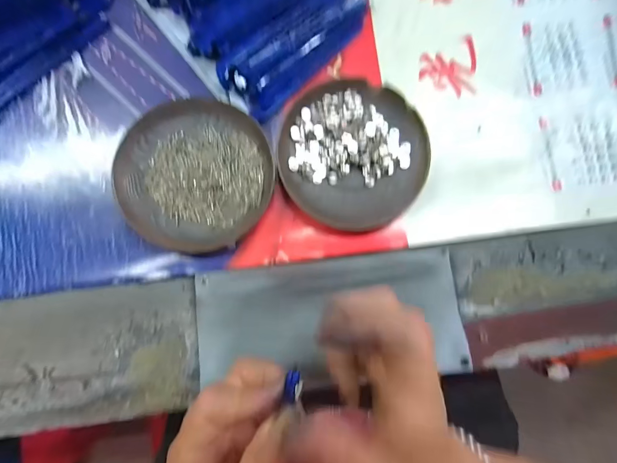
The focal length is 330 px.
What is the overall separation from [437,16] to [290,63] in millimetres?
132

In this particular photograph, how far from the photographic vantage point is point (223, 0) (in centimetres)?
24.7

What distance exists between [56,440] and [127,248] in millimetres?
372

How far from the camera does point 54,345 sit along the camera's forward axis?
248 mm

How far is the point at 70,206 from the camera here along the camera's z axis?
10.11 inches

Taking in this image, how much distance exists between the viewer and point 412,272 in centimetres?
25.0

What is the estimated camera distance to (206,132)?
0.257 metres

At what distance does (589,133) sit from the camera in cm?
27.1

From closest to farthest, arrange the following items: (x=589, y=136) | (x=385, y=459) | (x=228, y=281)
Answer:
(x=385, y=459), (x=228, y=281), (x=589, y=136)

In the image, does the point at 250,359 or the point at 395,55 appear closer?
the point at 250,359

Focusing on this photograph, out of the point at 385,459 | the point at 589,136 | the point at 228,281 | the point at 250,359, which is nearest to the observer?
the point at 385,459

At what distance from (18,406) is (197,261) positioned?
6.59 inches

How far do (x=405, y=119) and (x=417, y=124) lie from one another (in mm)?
10

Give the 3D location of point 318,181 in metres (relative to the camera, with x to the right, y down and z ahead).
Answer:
(0.007, -0.039, 0.256)

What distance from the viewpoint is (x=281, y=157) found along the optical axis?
250 mm

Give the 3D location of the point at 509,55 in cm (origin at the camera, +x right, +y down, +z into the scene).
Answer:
(16.8, -14.8, 27.7)

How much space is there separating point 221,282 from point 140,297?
65 mm

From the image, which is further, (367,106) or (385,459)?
(367,106)

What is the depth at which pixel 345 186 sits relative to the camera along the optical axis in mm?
259

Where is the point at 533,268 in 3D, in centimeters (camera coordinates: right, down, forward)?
(18.0, 3.0, 26.4)

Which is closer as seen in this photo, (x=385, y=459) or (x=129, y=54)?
(x=385, y=459)

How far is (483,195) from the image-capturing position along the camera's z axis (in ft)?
0.870

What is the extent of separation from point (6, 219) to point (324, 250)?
0.248 m
